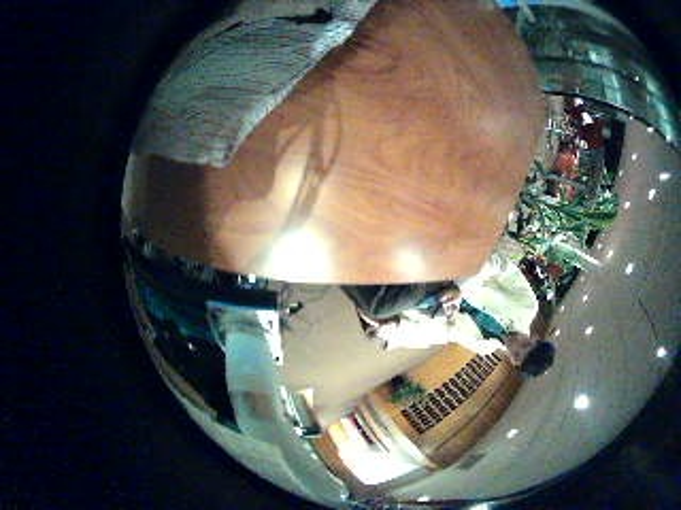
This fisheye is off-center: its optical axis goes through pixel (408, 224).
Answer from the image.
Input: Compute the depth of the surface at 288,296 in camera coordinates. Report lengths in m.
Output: approximately 0.874 m
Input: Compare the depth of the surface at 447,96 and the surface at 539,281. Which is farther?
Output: the surface at 539,281
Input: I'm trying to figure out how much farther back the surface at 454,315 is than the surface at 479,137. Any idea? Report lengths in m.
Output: approximately 0.549 m
